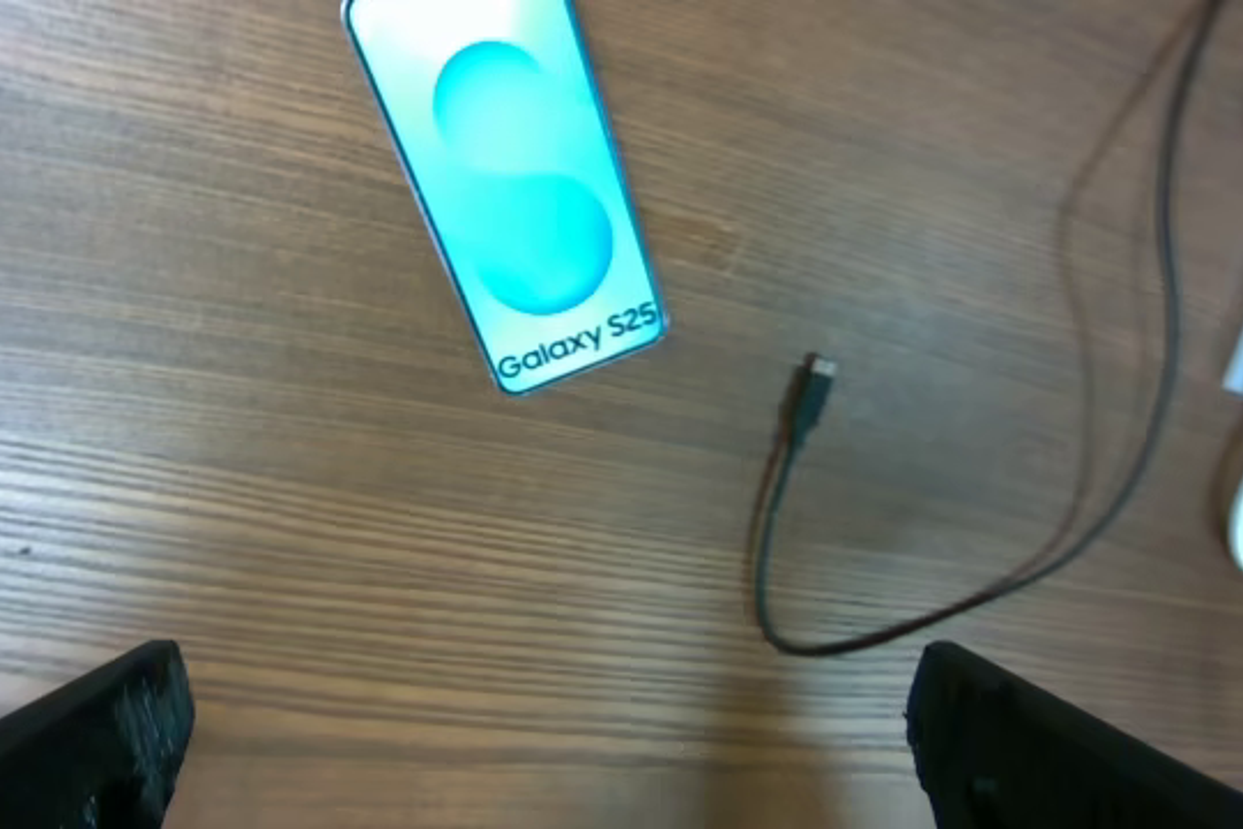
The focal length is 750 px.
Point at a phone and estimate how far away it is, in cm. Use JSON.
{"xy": [477, 70], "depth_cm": 24.0}
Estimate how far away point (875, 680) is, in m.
0.396
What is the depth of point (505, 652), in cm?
34.5
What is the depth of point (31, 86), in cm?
22.7
